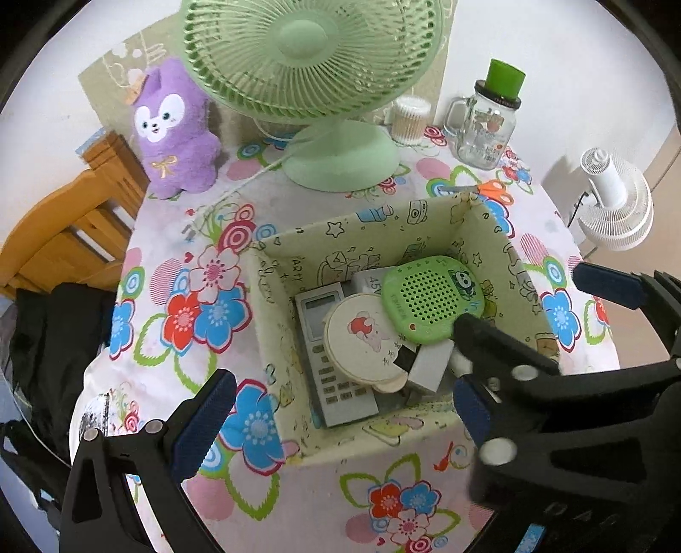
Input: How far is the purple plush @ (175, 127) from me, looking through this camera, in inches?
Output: That's 9.5in.
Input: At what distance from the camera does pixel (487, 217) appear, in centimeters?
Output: 18.8cm or so.
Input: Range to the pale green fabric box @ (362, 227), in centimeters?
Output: Its depth is about 18.9cm.
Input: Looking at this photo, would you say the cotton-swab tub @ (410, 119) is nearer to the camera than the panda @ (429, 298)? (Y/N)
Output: N
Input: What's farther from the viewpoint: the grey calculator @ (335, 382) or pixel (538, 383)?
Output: It would be the grey calculator @ (335, 382).
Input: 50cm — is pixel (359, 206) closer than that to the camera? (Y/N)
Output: Y
